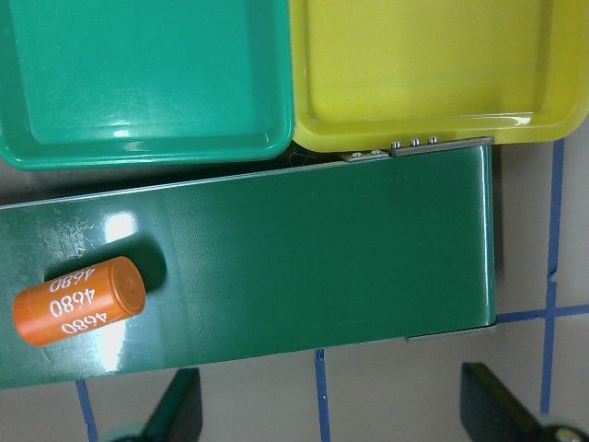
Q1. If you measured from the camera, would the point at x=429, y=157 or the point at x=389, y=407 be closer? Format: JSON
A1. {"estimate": "point at x=429, y=157"}

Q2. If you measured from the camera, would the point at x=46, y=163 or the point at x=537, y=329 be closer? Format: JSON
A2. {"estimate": "point at x=46, y=163"}

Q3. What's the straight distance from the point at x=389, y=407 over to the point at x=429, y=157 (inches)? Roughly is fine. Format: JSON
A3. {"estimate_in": 11}

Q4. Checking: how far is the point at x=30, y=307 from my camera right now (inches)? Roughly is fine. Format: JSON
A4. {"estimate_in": 13}

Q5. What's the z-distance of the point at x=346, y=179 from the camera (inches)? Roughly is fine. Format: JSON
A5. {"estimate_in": 13}

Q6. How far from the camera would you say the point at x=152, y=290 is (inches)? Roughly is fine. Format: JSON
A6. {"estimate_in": 14}

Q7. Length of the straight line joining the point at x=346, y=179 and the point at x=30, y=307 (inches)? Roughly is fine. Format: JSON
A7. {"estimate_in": 10}

